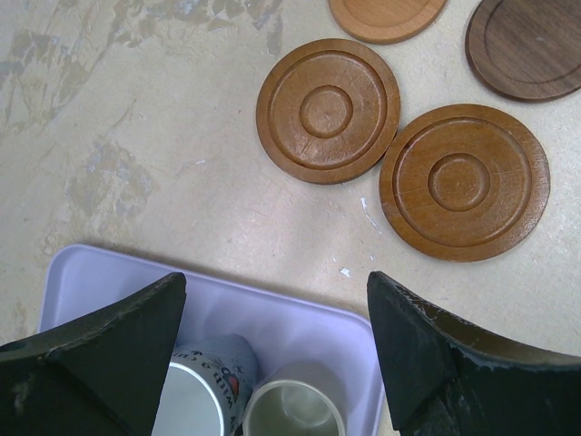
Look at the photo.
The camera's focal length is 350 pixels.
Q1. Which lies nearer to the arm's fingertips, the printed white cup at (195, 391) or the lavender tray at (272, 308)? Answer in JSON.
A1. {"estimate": "printed white cup"}

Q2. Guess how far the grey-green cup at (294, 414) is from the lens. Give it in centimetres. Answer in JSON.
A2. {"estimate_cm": 26.7}

